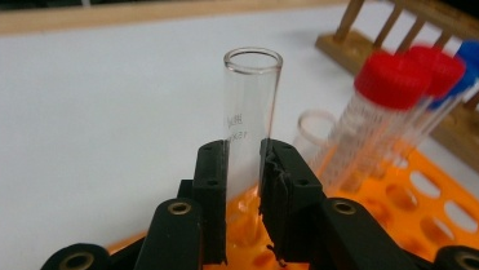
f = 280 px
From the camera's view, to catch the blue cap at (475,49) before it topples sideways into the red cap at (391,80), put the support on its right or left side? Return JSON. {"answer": "left"}
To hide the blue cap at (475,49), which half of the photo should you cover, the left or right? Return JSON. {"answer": "right"}
